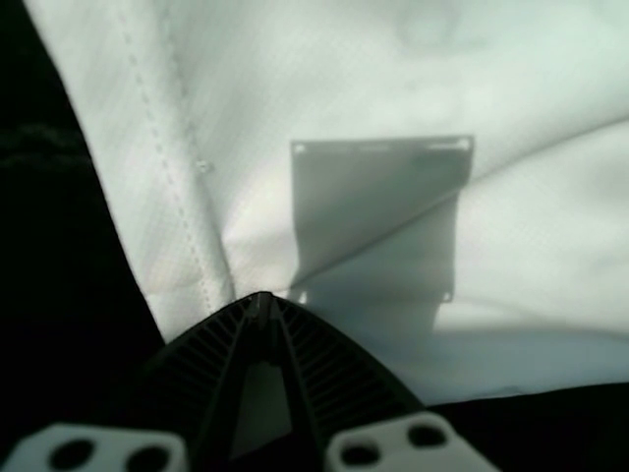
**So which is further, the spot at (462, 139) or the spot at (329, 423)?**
The spot at (462, 139)

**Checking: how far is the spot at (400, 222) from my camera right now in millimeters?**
Roughly 120 mm

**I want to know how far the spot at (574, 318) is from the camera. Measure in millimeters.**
Roughly 129 mm

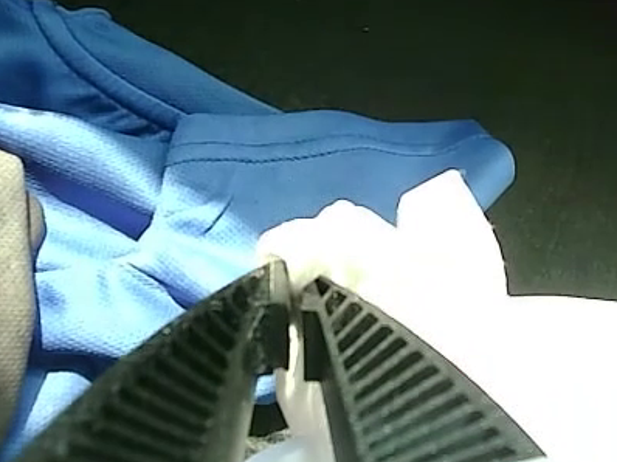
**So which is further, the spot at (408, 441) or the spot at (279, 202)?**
The spot at (279, 202)

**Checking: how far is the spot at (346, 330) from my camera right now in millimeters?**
Roughly 114 mm

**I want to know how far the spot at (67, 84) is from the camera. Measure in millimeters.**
Roughly 225 mm

